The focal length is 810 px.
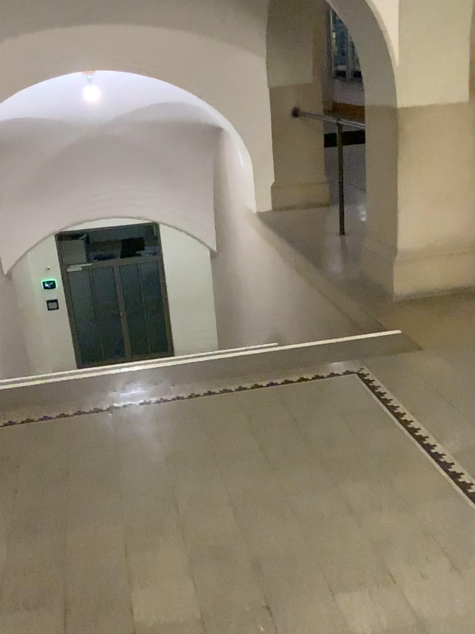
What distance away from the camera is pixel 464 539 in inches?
101

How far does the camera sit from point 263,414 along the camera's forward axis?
3632 millimetres

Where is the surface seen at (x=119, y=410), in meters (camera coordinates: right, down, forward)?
(-0.56, 0.44, 3.80)

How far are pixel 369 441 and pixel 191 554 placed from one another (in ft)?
3.29

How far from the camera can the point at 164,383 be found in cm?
400

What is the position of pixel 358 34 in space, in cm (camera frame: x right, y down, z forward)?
(71, -165, 483)

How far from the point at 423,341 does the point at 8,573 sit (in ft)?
8.27

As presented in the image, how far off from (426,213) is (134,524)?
301cm

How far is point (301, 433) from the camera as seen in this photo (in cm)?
342

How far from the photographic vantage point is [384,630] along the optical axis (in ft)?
7.19

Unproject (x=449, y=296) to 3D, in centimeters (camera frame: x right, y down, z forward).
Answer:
(131, -13, 498)

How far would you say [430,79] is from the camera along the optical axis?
4.75 meters

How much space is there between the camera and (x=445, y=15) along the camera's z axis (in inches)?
183

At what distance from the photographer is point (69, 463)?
10.9 ft

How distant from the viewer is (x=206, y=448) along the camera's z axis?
3.37 metres

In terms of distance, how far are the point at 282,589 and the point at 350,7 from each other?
352 centimetres
